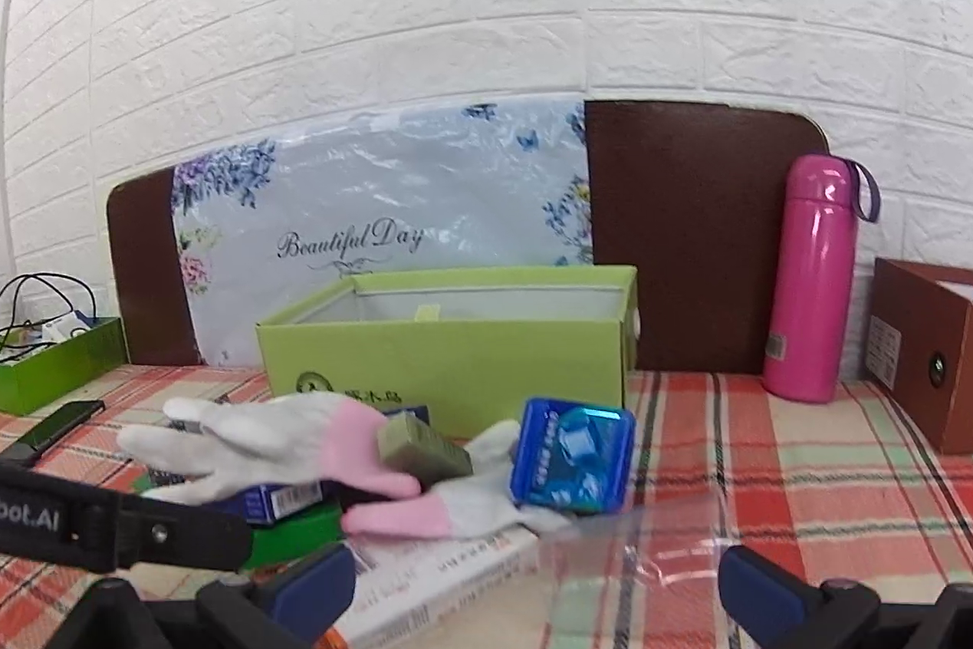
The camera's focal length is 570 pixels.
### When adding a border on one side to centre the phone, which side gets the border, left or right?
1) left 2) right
1) left

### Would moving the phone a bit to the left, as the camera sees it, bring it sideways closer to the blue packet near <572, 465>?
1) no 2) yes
1) no

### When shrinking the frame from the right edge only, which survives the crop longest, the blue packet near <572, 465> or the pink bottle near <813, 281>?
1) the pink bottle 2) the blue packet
2) the blue packet

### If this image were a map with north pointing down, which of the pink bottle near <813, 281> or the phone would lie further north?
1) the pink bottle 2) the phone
2) the phone

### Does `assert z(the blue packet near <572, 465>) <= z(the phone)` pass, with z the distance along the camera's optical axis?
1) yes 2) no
1) yes

